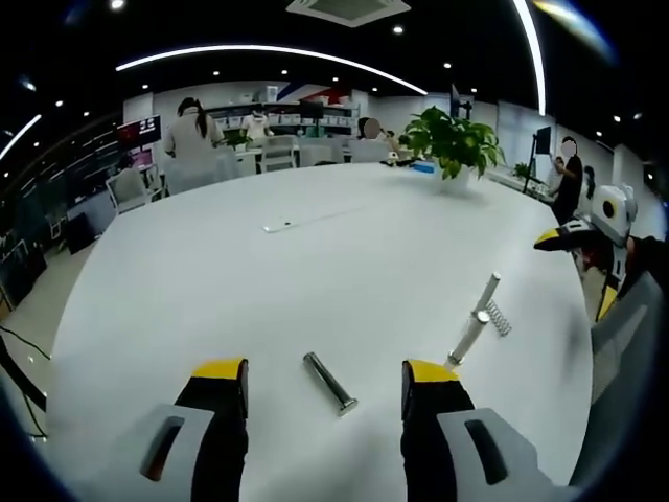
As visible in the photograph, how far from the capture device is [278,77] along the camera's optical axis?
4.072 meters

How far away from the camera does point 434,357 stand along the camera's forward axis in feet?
0.580

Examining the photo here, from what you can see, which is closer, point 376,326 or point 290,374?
point 290,374

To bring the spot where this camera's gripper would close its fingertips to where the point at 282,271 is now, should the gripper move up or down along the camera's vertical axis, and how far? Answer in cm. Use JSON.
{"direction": "up", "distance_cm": 4.4}

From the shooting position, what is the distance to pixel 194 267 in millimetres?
292

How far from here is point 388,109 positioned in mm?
5474

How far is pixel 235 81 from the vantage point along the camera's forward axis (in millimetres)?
3643

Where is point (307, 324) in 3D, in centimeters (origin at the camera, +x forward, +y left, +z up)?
(21.4, 2.3, -6.4)

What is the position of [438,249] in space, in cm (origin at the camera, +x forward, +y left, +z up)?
(35.3, -18.8, 1.9)

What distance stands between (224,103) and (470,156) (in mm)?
5563

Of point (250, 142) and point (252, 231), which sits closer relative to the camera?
point (252, 231)

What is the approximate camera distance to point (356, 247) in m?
0.350

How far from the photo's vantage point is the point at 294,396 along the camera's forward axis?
147 mm

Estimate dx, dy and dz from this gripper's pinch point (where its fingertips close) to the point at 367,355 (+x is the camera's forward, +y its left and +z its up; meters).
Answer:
(0.068, -0.029, -0.026)

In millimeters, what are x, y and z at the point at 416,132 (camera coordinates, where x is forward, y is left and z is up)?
(683, -321, 478)

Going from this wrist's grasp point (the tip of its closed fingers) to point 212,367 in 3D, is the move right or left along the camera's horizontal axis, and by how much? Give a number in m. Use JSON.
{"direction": "left", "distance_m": 0.060}

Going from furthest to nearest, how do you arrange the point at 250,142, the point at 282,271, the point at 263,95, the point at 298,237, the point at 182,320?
the point at 263,95, the point at 250,142, the point at 298,237, the point at 282,271, the point at 182,320

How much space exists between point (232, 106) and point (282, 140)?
105.62 inches

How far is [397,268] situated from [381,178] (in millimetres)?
672

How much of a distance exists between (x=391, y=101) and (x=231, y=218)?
706.3cm

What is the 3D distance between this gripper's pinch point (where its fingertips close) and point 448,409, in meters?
0.069

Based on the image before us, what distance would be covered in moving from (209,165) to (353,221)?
104.3 cm

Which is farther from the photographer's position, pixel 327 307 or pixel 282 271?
pixel 282 271

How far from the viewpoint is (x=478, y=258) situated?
0.330 meters

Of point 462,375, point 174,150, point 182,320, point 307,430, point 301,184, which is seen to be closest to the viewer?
point 307,430

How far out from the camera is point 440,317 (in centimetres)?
22.0

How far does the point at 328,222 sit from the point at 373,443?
38.3cm
